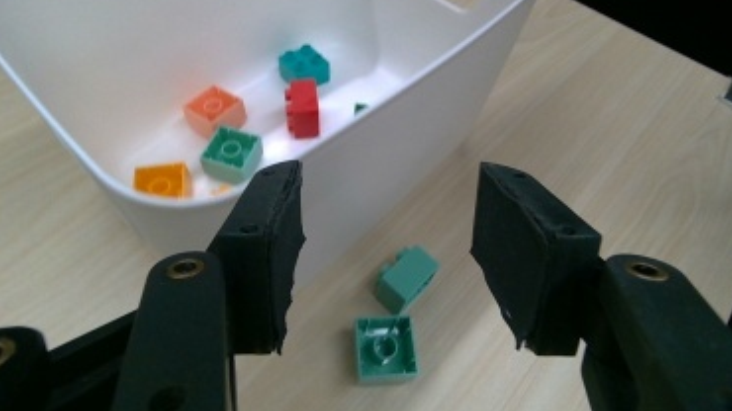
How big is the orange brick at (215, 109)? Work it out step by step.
Real span ≈ 4.3 cm
Edges: (186, 119), (242, 101)
Apparent span = √((242 − 186)² + (119 − 101)²) = 59 px
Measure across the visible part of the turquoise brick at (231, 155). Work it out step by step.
Real span ≈ 3.6 cm
Edges: (220, 178), (243, 132)
Apparent span = √((243 − 220)² + (178 − 132)²) = 51 px
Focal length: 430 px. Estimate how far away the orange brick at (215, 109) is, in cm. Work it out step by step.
Depth = focal length × real span ÷ apparent span = 430 × 4.3 ÷ 59 = 31.3 cm
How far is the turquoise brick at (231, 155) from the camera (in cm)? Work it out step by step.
Depth = focal length × real span ÷ apparent span = 430 × 3.6 ÷ 51 = 30.4 cm
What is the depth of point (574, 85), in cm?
40.4
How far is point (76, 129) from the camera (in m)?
0.250
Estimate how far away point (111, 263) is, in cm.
26.4
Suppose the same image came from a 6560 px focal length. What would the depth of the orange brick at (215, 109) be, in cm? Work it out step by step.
Depth = focal length × real span ÷ apparent span = 6560 × 4.3 ÷ 59 = 478.1 cm
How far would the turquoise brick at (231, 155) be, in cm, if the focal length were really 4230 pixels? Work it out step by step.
Depth = focal length × real span ÷ apparent span = 4230 × 3.6 ÷ 51 = 298.6 cm
